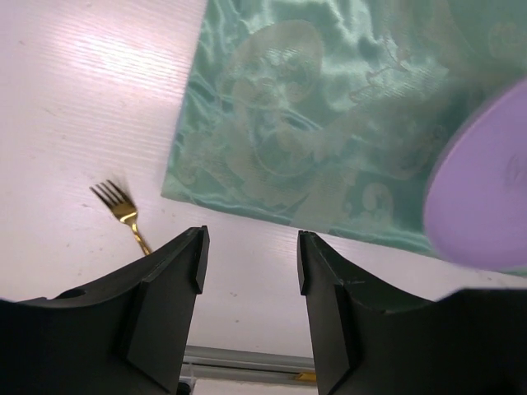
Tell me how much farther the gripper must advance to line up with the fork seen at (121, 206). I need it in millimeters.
Approximately 119 millimeters
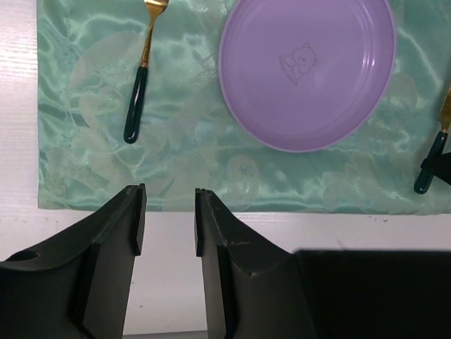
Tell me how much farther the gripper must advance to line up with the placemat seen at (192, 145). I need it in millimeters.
Approximately 171 millimeters
